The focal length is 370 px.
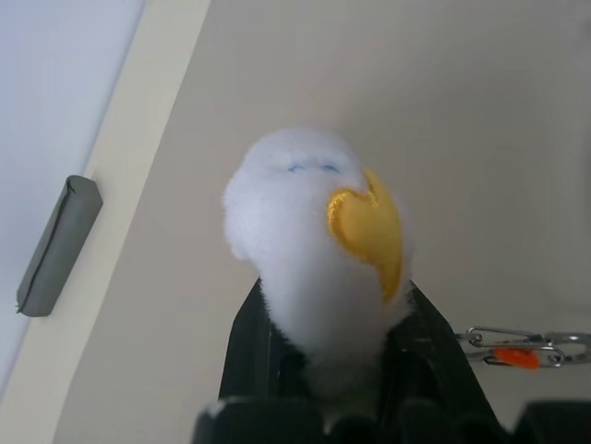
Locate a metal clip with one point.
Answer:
(476,329)

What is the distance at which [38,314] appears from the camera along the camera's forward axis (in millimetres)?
403

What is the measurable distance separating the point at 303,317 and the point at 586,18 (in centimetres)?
13.5

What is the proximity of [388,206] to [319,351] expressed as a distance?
29mm

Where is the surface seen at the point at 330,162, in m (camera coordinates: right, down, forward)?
(0.007, -0.012, 0.071)

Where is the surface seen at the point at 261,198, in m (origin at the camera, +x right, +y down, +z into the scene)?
(-0.006, -0.005, 0.064)

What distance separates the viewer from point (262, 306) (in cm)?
6.9

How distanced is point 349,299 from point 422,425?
2.1 cm

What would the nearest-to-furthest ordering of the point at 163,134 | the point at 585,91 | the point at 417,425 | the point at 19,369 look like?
the point at 417,425 < the point at 585,91 < the point at 163,134 < the point at 19,369

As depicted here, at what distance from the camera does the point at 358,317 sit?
2.45 inches

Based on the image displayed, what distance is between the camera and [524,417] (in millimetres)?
51

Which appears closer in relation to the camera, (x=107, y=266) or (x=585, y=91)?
(x=585, y=91)

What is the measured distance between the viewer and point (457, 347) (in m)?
0.065

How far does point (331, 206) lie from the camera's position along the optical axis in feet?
0.200

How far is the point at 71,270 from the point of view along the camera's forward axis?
407 millimetres

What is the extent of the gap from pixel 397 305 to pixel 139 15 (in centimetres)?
53.7

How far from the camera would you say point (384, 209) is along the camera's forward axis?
0.066 metres

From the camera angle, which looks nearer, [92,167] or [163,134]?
[163,134]
